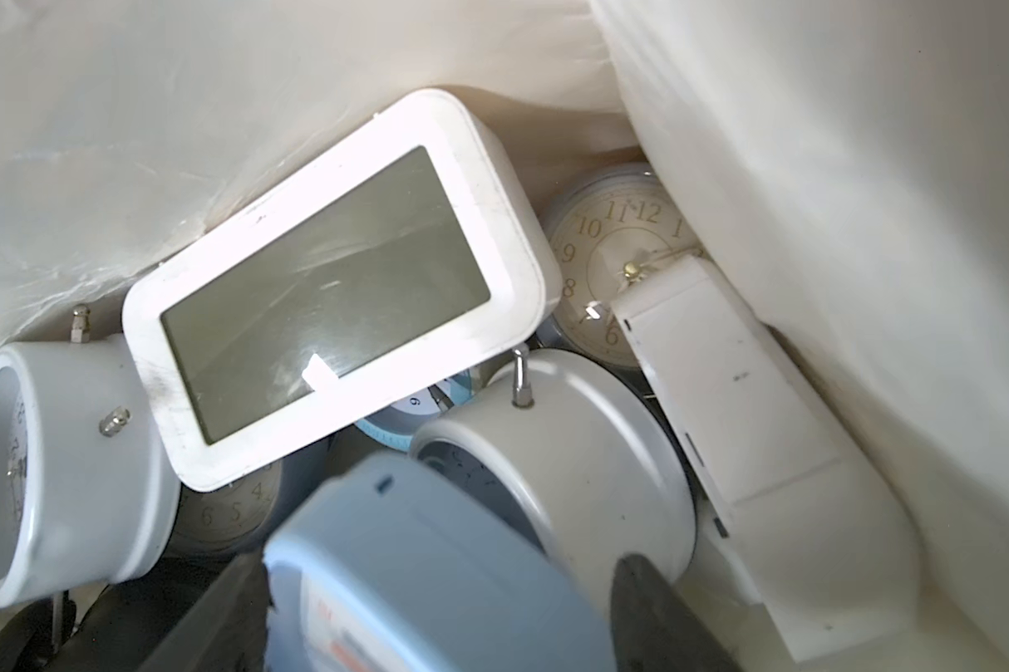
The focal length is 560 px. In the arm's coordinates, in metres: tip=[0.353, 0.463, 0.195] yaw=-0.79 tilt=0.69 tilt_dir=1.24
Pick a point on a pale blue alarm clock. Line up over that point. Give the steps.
Pale blue alarm clock: at (435, 646)
Where the gripper would land: (468, 562)
Error right in the image ≈ -0.001 m
Error up in the image ≈ -0.008 m
Image right, in the arm's axes = (cos(yaw), sin(yaw)) = (cos(-0.79), sin(-0.79)) = (0.704, -0.710)
Image up, in the arm's axes = (-sin(yaw), cos(yaw)) = (0.710, 0.704)
Move = error right × image right + error up × image up = -0.001 × (0.704, -0.710) + (-0.008) × (0.710, 0.704) = (-0.006, -0.005) m
Target = tip + move = (0.353, 0.463) + (-0.006, -0.005) = (0.347, 0.458) m
Length of the move = √((-0.006)² + (-0.005)²) = 0.008 m
Lined up to begin with (within 0.02 m)? 0.008 < 0.02, so yes
